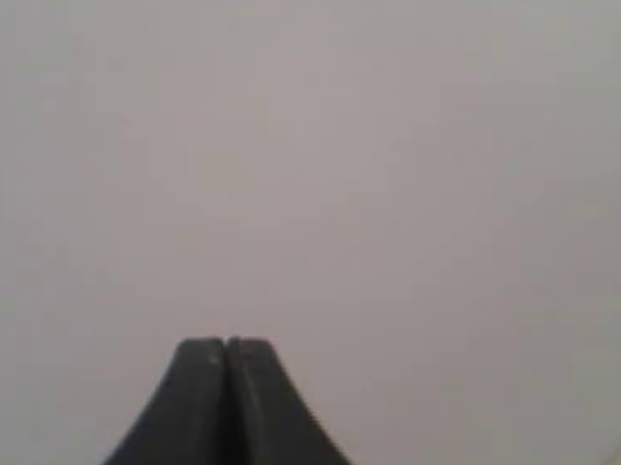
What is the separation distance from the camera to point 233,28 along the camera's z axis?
2.042ft

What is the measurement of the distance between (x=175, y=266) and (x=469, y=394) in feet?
0.861

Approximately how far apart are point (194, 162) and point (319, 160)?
3.95 inches

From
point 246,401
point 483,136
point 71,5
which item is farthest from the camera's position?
point 483,136

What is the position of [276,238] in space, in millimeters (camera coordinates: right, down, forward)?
(-28, 5, 664)

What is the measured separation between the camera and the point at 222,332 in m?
0.676

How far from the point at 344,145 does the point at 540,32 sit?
17.1 centimetres

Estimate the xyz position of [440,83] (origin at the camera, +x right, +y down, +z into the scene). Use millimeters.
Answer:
(101, -117, 645)

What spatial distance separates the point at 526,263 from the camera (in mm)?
672

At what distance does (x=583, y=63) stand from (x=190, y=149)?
308 millimetres

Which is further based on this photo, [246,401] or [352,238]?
[352,238]

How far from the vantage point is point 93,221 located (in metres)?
0.620

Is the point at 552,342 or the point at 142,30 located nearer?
the point at 142,30

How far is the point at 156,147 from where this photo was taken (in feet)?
2.058

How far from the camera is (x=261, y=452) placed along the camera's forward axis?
8.6 centimetres

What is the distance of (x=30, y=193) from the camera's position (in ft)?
2.007

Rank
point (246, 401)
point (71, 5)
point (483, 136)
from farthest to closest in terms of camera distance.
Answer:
point (483, 136), point (71, 5), point (246, 401)

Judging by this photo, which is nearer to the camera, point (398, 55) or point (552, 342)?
point (398, 55)

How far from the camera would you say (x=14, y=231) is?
2.008ft

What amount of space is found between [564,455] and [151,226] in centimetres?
38.2

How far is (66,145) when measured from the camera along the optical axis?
0.614m

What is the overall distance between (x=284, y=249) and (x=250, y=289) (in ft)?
0.144

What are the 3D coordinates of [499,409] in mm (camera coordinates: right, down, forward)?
(152, 143, 697)
